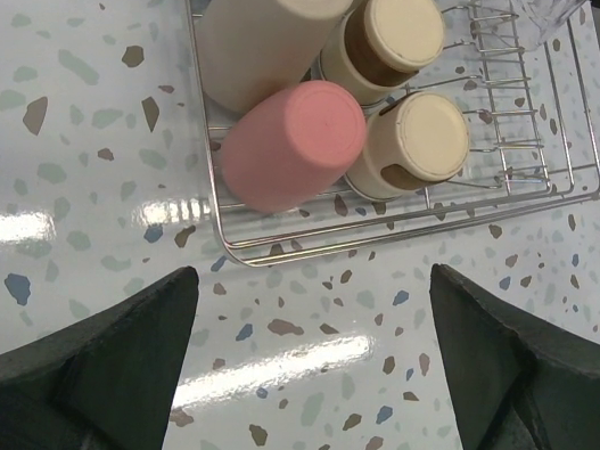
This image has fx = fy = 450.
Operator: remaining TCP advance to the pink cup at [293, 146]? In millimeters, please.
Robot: Approximately 101 millimeters
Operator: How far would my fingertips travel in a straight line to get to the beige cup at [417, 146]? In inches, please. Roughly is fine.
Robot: Approximately 7 inches
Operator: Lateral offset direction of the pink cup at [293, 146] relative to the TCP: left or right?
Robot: Left
